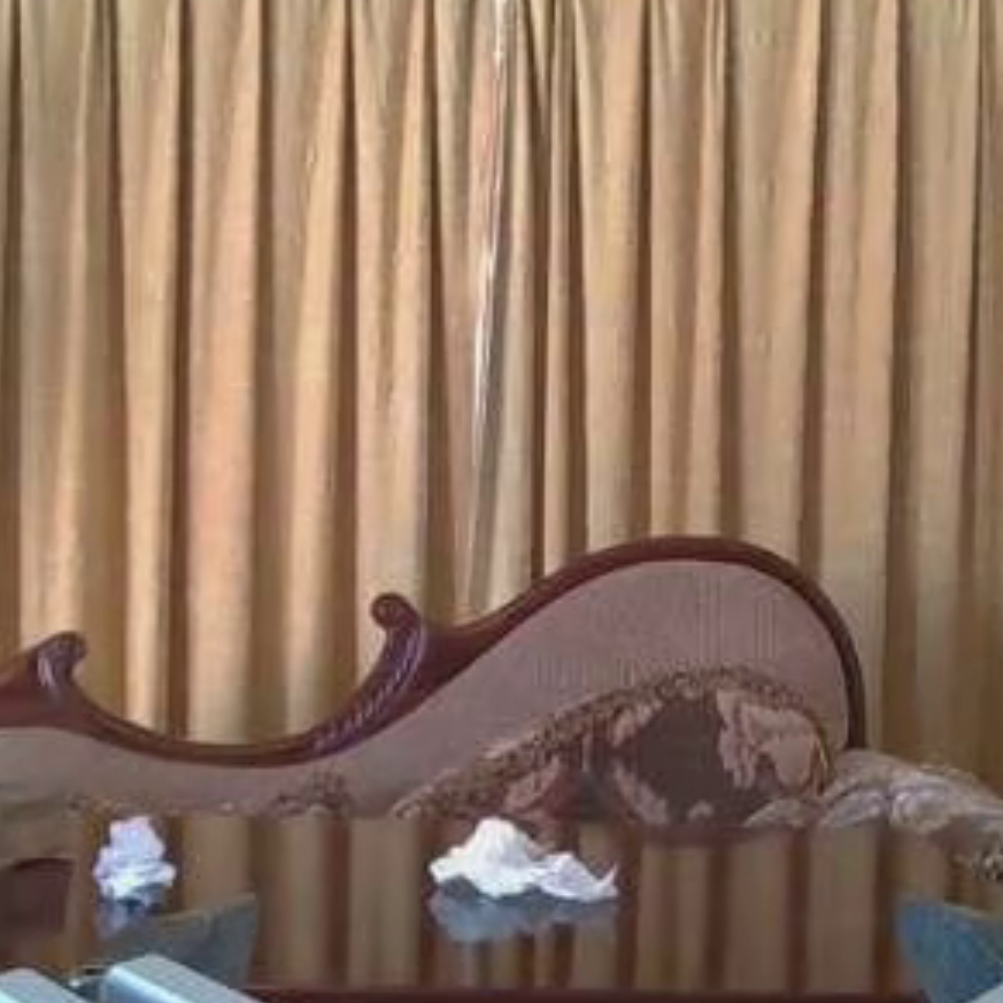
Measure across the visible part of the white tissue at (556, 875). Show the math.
Physical size ≈ 11.3 cm
Opposite edges: (455, 846), (614, 892)
Size in pixels = √((614 − 455)² + (892 − 846)²) = 166 px
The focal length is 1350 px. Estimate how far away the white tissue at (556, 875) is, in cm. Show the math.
Distance from the camera = focal length × physical size ÷ size in pixels = 1350 × 11.3 ÷ 166 = 91.9 cm
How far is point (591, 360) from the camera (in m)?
2.838
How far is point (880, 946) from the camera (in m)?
0.783
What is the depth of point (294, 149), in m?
2.800
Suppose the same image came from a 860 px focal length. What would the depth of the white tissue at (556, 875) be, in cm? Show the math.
Distance from the camera = focal length × physical size ÷ size in pixels = 860 × 11.3 ÷ 166 = 58.5 cm
